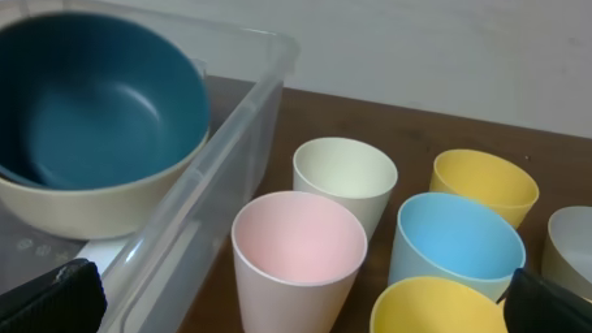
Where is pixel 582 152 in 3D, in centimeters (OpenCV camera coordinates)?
(38.1, -1.8, 55.6)

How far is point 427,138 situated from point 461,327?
349 mm

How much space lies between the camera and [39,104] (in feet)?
1.131

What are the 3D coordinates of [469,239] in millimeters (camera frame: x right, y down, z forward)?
(120, 51, 294)

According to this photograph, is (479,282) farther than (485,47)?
No

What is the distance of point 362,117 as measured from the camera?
0.574 metres

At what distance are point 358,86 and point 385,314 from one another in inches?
17.37

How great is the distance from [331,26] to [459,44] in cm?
17.5

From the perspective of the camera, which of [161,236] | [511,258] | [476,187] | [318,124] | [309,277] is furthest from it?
[318,124]

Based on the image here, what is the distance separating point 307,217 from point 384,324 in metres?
0.085

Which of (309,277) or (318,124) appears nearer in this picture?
(309,277)

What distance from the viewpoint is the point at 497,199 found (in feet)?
1.144

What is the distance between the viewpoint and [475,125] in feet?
1.943

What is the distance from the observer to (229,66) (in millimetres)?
396

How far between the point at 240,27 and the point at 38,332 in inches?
13.39

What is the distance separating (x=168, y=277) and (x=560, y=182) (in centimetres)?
45.8

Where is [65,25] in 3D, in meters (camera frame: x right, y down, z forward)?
(-0.181, -0.111, 0.326)

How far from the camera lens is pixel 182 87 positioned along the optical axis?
13.98 inches

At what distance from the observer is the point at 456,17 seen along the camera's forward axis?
540 millimetres

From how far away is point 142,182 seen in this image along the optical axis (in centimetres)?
27.3

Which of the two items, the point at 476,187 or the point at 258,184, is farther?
the point at 258,184

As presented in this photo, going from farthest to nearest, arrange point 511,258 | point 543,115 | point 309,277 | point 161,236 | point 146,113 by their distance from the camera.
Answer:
point 543,115 > point 146,113 > point 309,277 > point 511,258 > point 161,236

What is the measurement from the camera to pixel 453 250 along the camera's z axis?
302mm
